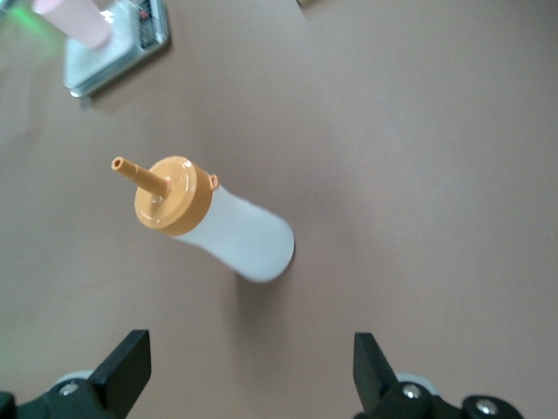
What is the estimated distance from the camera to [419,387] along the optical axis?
10.3cm

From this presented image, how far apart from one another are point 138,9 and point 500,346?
701 mm

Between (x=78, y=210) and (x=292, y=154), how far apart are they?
34.1cm

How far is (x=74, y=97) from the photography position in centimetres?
63.0

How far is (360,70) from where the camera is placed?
1.308 ft

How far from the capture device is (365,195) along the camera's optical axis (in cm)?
34.3

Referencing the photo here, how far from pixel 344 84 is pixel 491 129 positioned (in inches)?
6.37

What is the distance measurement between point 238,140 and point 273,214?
128mm

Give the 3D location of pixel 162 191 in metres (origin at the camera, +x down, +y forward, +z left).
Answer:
(-0.012, 0.225, 0.076)

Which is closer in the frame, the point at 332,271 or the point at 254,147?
the point at 332,271

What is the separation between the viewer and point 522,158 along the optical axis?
0.30 metres

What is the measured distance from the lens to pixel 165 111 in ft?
1.68

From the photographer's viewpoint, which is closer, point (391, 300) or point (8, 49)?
point (391, 300)

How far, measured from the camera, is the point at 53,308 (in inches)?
18.26

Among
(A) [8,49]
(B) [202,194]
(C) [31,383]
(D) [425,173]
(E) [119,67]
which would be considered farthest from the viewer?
(A) [8,49]

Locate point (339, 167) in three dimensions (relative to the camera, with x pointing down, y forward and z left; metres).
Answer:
(-0.044, 0.366, -0.063)

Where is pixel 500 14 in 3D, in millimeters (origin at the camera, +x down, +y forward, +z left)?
(-198, 353, -226)

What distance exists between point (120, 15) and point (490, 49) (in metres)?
0.57

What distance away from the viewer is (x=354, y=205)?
344 mm

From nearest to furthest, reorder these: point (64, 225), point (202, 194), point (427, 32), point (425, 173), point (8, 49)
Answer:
point (202, 194)
point (425, 173)
point (427, 32)
point (64, 225)
point (8, 49)

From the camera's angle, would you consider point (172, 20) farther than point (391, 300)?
Yes

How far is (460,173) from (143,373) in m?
0.30

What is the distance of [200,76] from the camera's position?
1.665 ft
